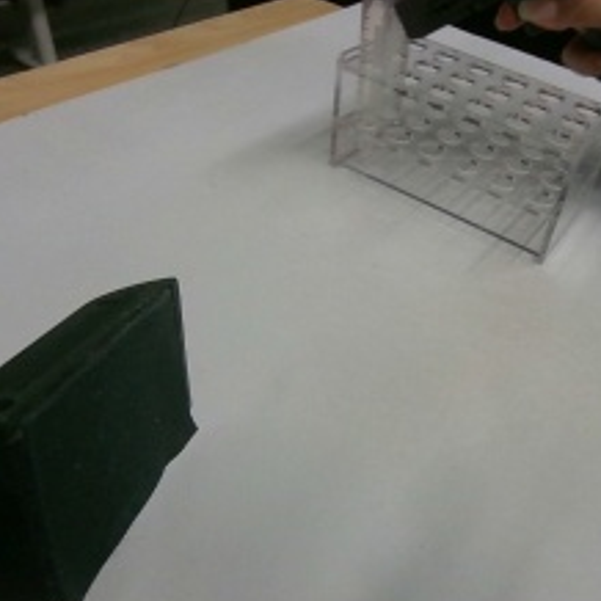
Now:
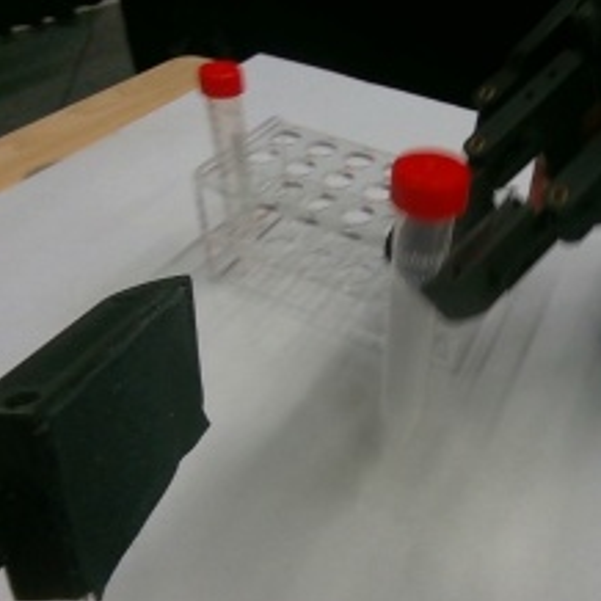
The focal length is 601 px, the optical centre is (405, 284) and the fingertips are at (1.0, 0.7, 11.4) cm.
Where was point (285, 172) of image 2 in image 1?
[416, 69]
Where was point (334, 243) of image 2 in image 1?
[457, 130]
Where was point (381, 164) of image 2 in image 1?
[500, 75]
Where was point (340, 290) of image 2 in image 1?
[453, 177]
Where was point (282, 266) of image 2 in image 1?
[402, 152]
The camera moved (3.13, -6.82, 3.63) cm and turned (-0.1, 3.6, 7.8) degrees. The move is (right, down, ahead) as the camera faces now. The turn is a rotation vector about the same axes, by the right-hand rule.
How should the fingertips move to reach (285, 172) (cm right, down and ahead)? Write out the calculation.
Match in image 1: (416, 69)
Lens distortion: small
With the camera's turn undone = (416, 69) rotated by (0.1, -3.6, -7.8) degrees = (349, 70)
Parallax in y = 70 - 172 = -102 px
Pixels from centre = 70 - 284 = -214 px
Depth = (focal length · move down - pixels from centre · move ahead) / parallax = (601 · (-6.82) - (-214) · 3.63) / (-102) = (-4098.82 - (-776.82)) / (-102) = -3322 / (-102) = 32.6 cm
Right of the camera = (x - centre x) · depth / focal length = (285 - 405) · 32.6 / 601 = -6.5 cm
Down from the camera = (y - centre y) · depth / focal length = (172 - 284) · 32.6 / 601 = -6.1 cm
Offset = (right, down, depth) - fingertips = (-6.5, -6.1, 32.6) - (1.0, 0.7, 11.4) = (-7.5, -6.8, 21.2) cm
Would the fingertips close on that exact spot? no
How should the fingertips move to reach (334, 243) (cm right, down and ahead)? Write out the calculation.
Match in image 1: (457, 130)
Lens distortion: small
With the camera's turn undone = (457, 130) rotated by (0.1, -3.6, -7.8) degrees = (398, 126)
Parallax in y = 126 - 243 = -117 px
Pixels from centre = 126 - 284 = -158 px
Depth = (focal length · move down - pixels from centre · move ahead) / parallax = (601 · (-6.82) - (-158) · 3.63) / (-117) = (-4098.82 - (-573.54)) / (-117) = -3525.28 / (-117) = 30.1 cm
Right of the camera = (x - centre x) · depth / focal length = (334 - 405) · 30.1 / 601 = -3.6 cm
Down from the camera = (y - centre y) · depth / focal length = (243 - 284) · 30.1 / 601 = -2.1 cm
Offset = (right, down, depth) - fingertips = (-3.6, -2.1, 30.1) - (1.0, 0.7, 11.4) = (-4.6, -2.8, 18.7) cm
Would the fingertips close on that exact spot? no
